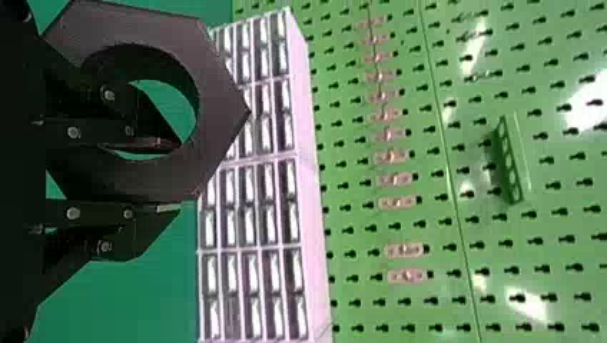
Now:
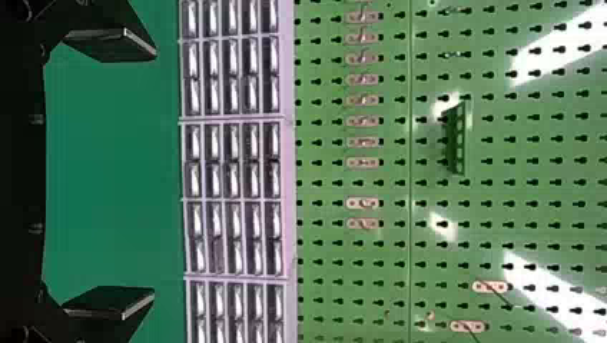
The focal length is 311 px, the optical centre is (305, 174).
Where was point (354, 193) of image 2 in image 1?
[392, 239]
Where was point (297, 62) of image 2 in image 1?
[315, 108]
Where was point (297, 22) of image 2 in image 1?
[313, 73]
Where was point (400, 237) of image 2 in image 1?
[458, 292]
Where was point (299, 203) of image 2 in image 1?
[330, 256]
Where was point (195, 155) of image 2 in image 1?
[210, 203]
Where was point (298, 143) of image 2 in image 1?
[323, 188]
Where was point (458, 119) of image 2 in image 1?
[502, 139]
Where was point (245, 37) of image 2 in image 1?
[258, 84]
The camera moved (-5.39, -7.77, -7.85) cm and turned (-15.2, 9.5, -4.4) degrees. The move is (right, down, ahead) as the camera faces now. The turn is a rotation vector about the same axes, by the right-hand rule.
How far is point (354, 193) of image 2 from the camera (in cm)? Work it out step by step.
Same point in image 1: (392, 239)
Lens distortion: small
With the camera's turn undone = (392, 239) rotated by (15.2, -9.5, 4.4) degrees = (335, 159)
Disparity in y = 159 - 193 = -34 px
Pixels from centre = 159 - 174 = -15 px
Depth = (focal length × move down - pixels from centre × move ahead) / disparity = (311 × (-7.77) - (-15) × (-7.85)) / (-34) = (-2416.47 - 117.75) / (-34) = -2534.22 / (-34) = 74.5 cm
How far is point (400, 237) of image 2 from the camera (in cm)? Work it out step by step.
Same point in image 1: (458, 292)
Lens distortion: small
With the camera's turn undone = (458, 292) rotated by (15.2, -9.5, 4.4) degrees = (386, 208)
Disparity in y = 208 - 237 = -29 px
Pixels from centre = 208 - 174 = 34 px
Depth = (focal length × move down - pixels from centre × move ahead) / disparity = (311 × (-7.77) - 34 × (-7.85)) / (-29) = (-2416.47 - (-266.9)) / (-29) = -2149.57 / (-29) = 74.1 cm
